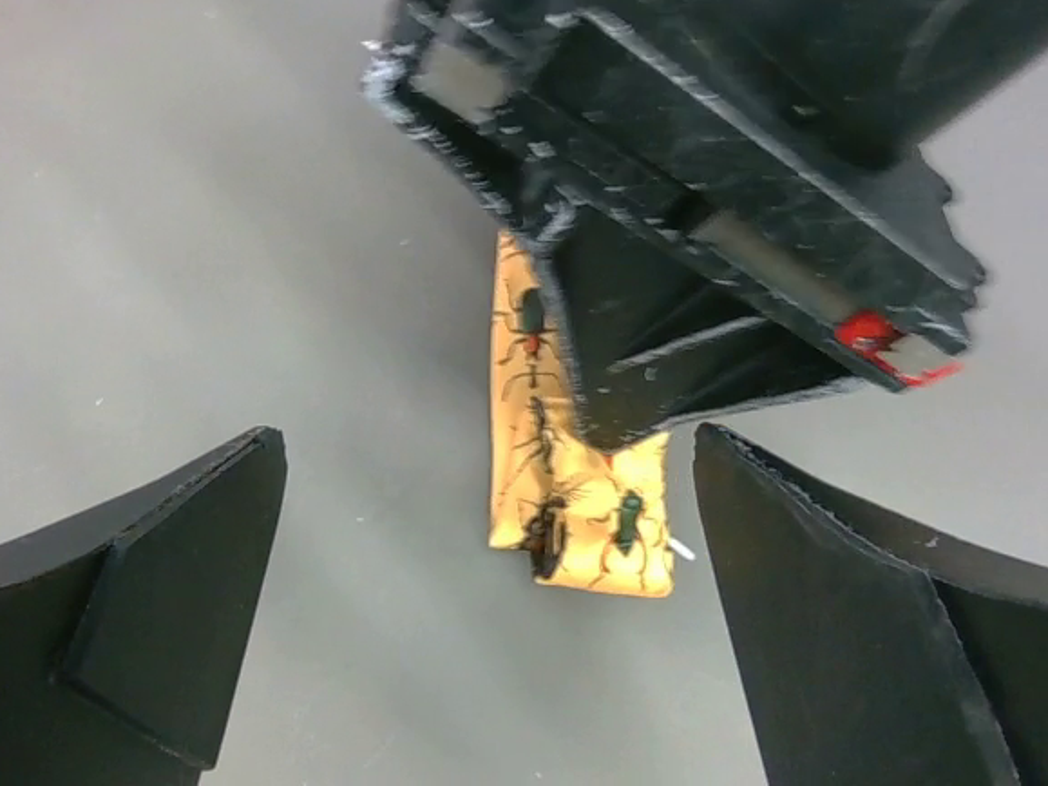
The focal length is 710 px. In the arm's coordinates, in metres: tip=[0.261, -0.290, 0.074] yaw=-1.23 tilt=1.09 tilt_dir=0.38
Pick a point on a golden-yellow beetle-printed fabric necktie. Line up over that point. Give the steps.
Golden-yellow beetle-printed fabric necktie: at (578, 506)
Going straight down, the gripper lands at: (502, 461)
Gap right in the picture ≈ 0.020 m
Gap up in the picture ≈ -0.012 m
Picture right, in the arm's axes = (cos(yaw), sin(yaw)) = (cos(-1.23), sin(-1.23)) = (0.334, -0.942)
Picture up, in the arm's axes = (-sin(yaw), cos(yaw)) = (0.942, 0.334)
Move = gap right × picture right + gap up × picture up = 0.020 × (0.334, -0.942) + (-0.012) × (0.942, 0.334) = (-0.005, -0.023) m
New position = tip + move = (0.261, -0.290) + (-0.005, -0.023) = (0.256, -0.313) m
Distance to move = √((-0.005)² + (-0.023)²) = 0.024 m
Lined up already (within 0.02 m)? 0.024 ≥ 0.02, so no
